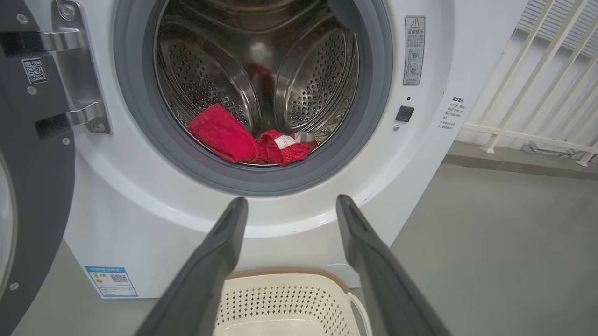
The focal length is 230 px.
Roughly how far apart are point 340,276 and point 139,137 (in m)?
0.426

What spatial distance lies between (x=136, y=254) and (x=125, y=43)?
0.315 meters

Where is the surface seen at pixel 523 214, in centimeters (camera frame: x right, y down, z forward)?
(111.6, 17.5, 110.0)

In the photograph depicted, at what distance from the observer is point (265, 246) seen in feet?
1.361

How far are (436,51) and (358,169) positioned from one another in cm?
18.1

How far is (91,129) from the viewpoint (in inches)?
10.27

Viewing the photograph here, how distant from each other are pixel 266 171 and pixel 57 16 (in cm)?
27.6

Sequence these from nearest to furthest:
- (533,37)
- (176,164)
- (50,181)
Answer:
1. (50,181)
2. (176,164)
3. (533,37)

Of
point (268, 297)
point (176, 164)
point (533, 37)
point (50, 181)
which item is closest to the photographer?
point (50, 181)

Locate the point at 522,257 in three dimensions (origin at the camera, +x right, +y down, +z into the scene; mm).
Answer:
(881, 307, 866)

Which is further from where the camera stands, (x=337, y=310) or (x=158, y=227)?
(x=337, y=310)

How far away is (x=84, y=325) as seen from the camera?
0.391 m

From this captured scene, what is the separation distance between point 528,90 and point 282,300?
1.647 m

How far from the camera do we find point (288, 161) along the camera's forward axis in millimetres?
396

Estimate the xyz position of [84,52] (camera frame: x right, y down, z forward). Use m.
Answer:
(-0.215, -0.128, 0.216)

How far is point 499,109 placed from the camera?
1.265 m

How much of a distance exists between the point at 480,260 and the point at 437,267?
0.217 metres

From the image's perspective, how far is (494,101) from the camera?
120.2 centimetres

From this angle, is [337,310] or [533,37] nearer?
[337,310]

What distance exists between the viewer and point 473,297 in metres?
0.658

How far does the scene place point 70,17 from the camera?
0.645 feet

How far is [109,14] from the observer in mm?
207

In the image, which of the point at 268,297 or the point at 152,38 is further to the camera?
the point at 268,297
